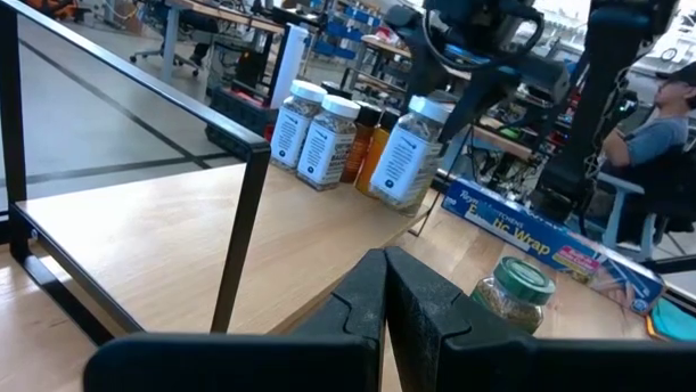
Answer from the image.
Prompt: For the point at column 108, row 215 and the point at column 375, row 139, whose distance to the camera is larger?
Response: The point at column 375, row 139

Prompt: Which is more close to camera, the point at column 174, row 227 or the point at column 278, row 141?
Response: The point at column 174, row 227

Prompt: Am I right that the point at column 203, row 299 is closer to the camera than the point at column 336, row 153, or not? Return a boolean.
Response: True

Prompt: Camera-to-point at column 308, row 222 range? Don't use digits.
Response: Three hundred sixty-six millimetres

Prompt: what is distance between the point at column 375, row 139 and the point at column 278, row 141
Don't use digits.
Response: One hundred twenty-one millimetres

